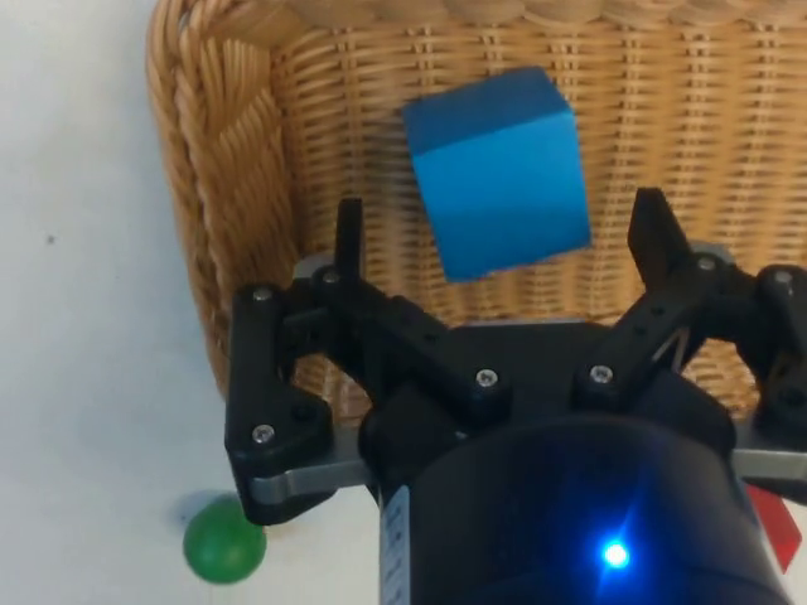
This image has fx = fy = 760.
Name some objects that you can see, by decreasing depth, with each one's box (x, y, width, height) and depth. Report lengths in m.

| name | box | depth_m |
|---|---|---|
| red object | [748, 485, 54, 87] | 0.398 |
| green ball | [183, 497, 84, 88] | 0.393 |
| wicker basket | [148, 0, 659, 388] | 0.270 |
| blue cube | [404, 68, 186, 213] | 0.235 |

